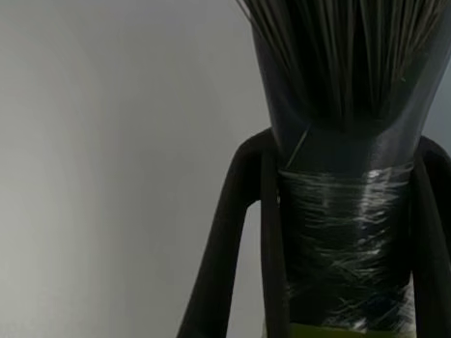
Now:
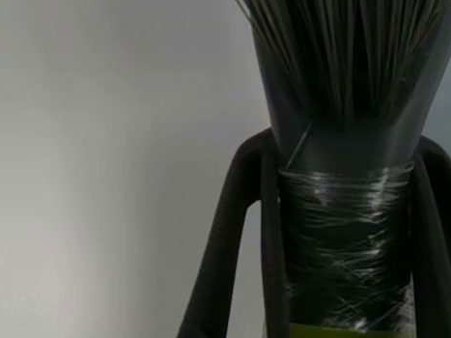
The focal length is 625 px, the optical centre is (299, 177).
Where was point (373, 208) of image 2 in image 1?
moved
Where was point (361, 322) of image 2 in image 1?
moved
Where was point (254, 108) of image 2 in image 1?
[195, 7]
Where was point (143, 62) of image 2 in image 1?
out of view
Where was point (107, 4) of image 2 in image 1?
out of view
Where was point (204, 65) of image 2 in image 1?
out of view
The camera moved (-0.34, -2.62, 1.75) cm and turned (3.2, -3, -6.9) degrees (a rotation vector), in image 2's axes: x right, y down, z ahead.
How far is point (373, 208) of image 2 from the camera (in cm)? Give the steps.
Same point in image 1: it moved, so can't triangulate
Depth ≈ 10.3 cm
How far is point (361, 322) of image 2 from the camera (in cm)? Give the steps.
Same point in image 1: it moved, so can't triangulate
Depth ≈ 10.5 cm
